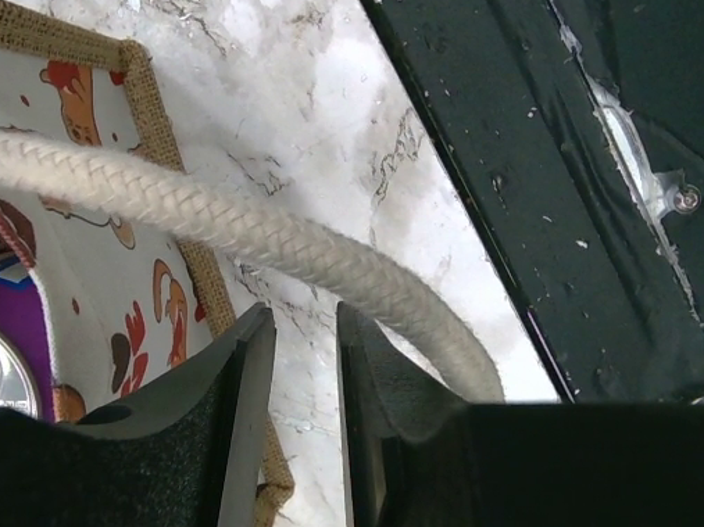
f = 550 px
How much is the distance from the spot at pixel [420, 330] to the spot at pixel [533, 25]?
1: 146.3 centimeters
2: 72.1 centimeters
3: 35.5 centimeters
4: 17.5 centimeters
Answer:
4
Quick check: how far is the spot at pixel [471, 244] from the spot at pixel [50, 513]?
1: 21.6 centimeters
2: 39.6 centimeters
Answer:
1
10 centimeters: is the spot at pixel [120, 42] farther than that from the camera?
1: No
2: Yes
Answer:
2
Given the spot at pixel [50, 513] and the spot at pixel [521, 312], return the one farther from the camera.
1: the spot at pixel [50, 513]
2: the spot at pixel [521, 312]
Answer:
2
Say the depth of the spot at pixel [46, 70].
1: 9.0 centimeters
2: 5.0 centimeters
3: 2.7 centimeters
4: 16.4 centimeters
Answer:
4
